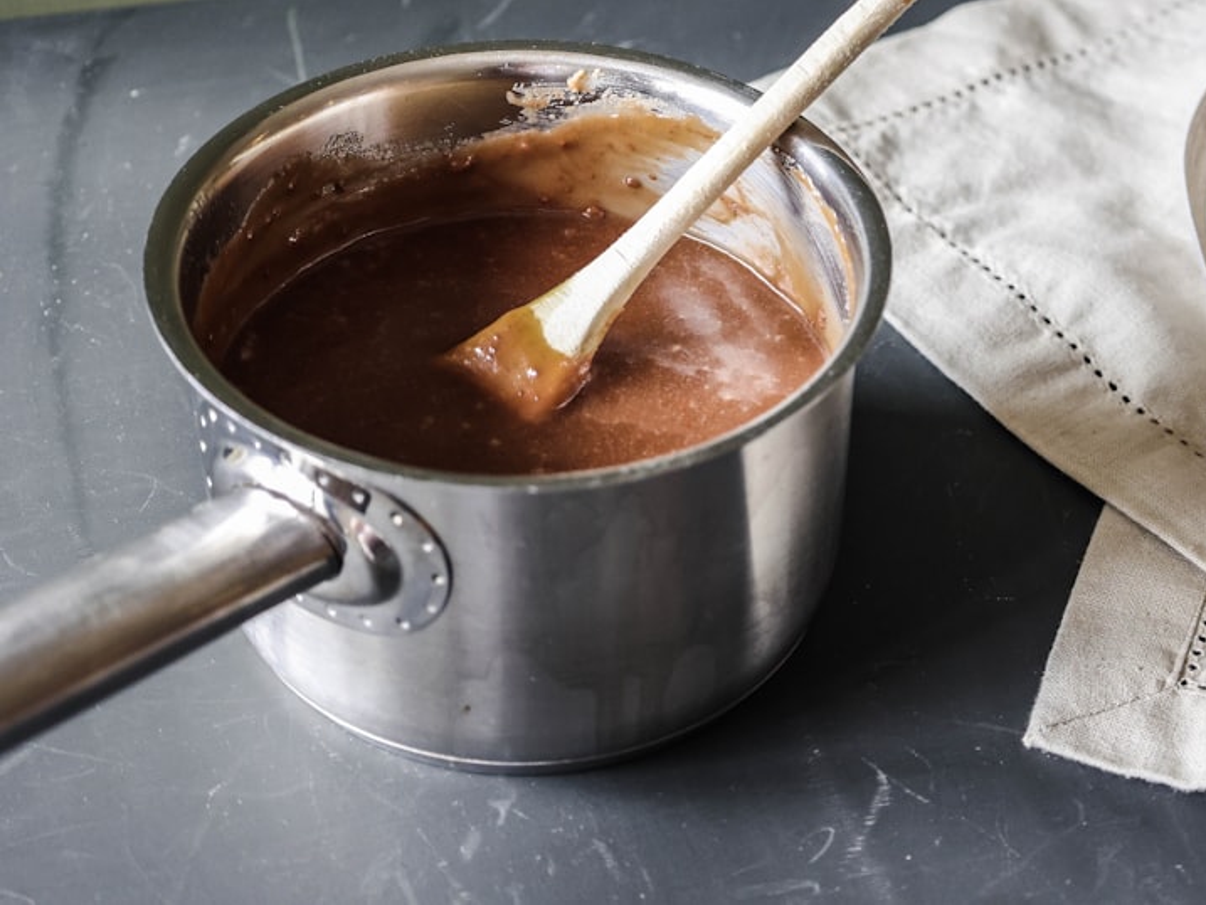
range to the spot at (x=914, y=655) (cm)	69.1
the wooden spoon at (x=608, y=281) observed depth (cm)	68.0
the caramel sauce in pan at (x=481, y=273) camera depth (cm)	73.4
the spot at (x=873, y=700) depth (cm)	68.0
